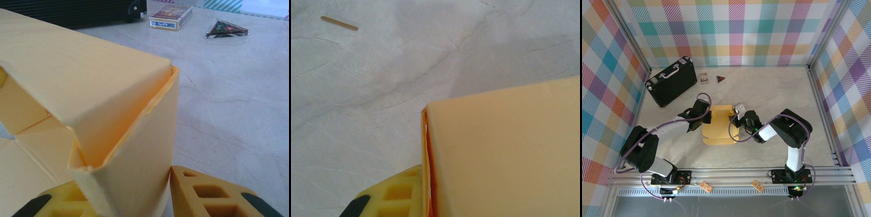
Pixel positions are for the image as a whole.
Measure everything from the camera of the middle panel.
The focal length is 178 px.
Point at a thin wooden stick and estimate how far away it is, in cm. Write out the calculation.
Pixel: (339, 23)
Opposite edges: (320, 17), (357, 29)
Apparent size = sqrt((357 - 320)**2 + (29 - 17)**2) = 39 px
Physical size ~ 4.1 cm
Depth = focal length * physical size / apparent size = 178 * 4.1 / 39 = 18.7 cm
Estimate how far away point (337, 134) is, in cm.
15.4
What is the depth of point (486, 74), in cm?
17.6
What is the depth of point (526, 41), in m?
0.19
